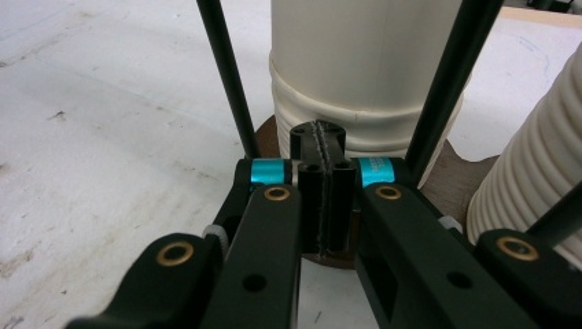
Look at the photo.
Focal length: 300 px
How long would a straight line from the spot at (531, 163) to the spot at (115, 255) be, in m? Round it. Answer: 0.17 m
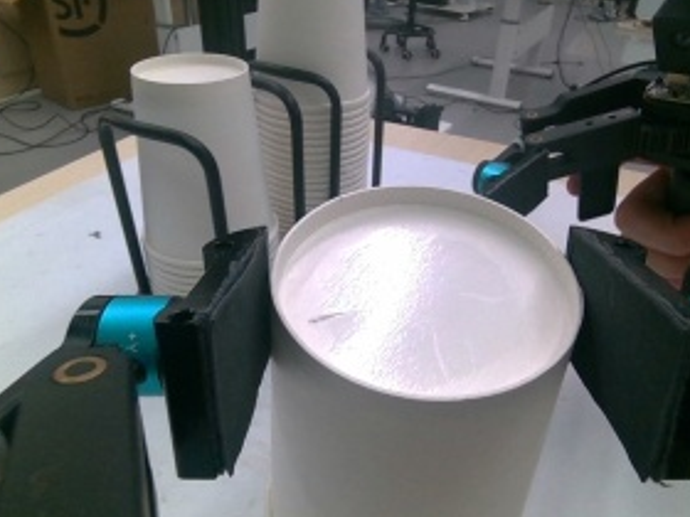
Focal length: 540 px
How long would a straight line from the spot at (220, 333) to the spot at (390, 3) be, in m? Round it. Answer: 4.05 m
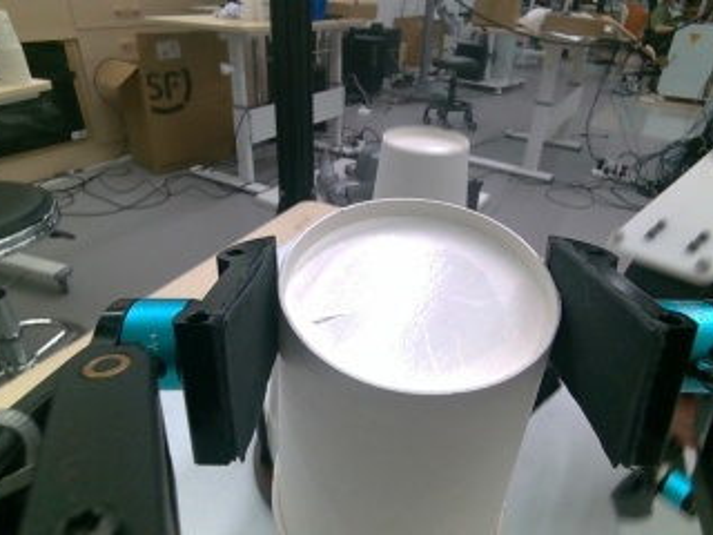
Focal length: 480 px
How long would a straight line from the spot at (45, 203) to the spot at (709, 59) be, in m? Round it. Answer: 5.19 m
